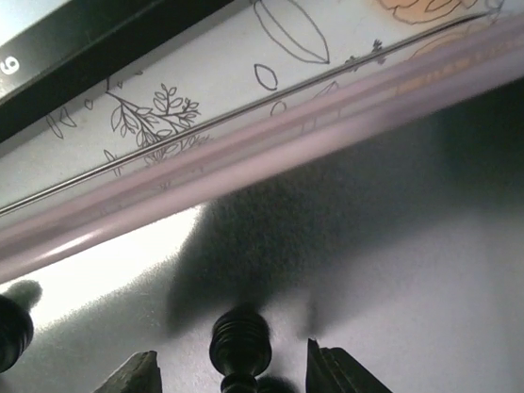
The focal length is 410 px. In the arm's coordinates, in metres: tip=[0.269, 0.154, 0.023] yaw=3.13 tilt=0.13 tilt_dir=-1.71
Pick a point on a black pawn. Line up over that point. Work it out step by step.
Black pawn: at (239, 343)
Spot straight below the gripper: (242, 371)
Offset right in the picture ≈ -0.001 m
Offset up in the picture ≈ 0.003 m
Picture right, in the arm's axes = (cos(yaw), sin(yaw)) = (cos(3.13), sin(3.13)) = (-1.000, 0.012)
Picture up, in the arm's axes = (-sin(yaw), cos(yaw)) = (-0.012, -1.000)
Move = offset right * picture right + offset up * picture up = -0.001 * (-1.000, 0.012) + 0.003 * (-0.012, -1.000) = (0.001, -0.003) m
Target = tip + move = (0.269, 0.154) + (0.001, -0.003) = (0.270, 0.151) m
Length of the move = sqrt(0.001^2 + (-0.003)^2) = 0.003 m
Lined up to begin with (within 0.02 m)? 0.003 < 0.02, so yes
